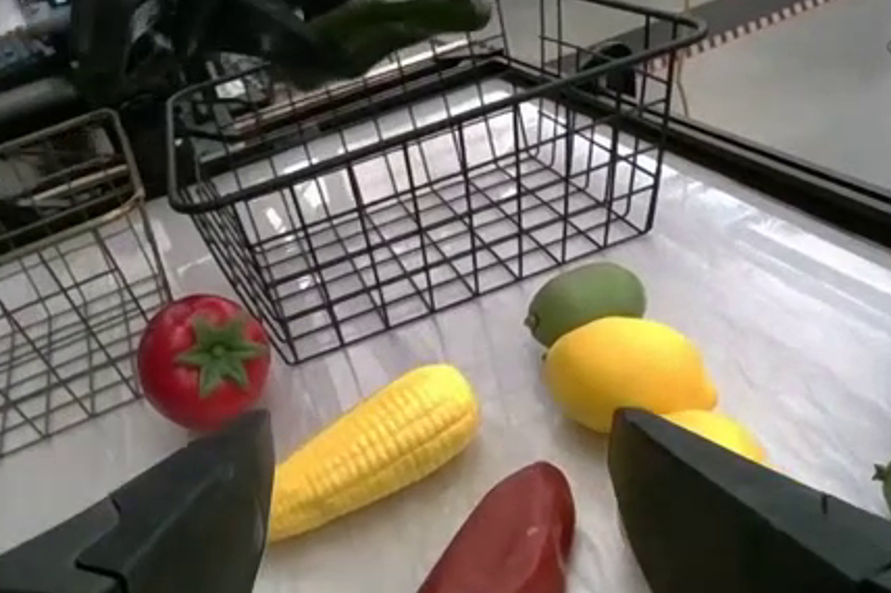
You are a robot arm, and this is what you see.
Asked which side of the lemon the red tomato seen at <205, 356> is on, which answer would be the truth, right or left?
left
If I poke the right side of the lime, as seen in the image, does it move closer to the red tomato seen at <205, 356>?
yes
To slide the lemon away from the centre of the photo, which side of it should you push on, left or right?
left
On a round trip from its current spot to the lime and back, does the gripper's outbound leg head left in the camera view?
no
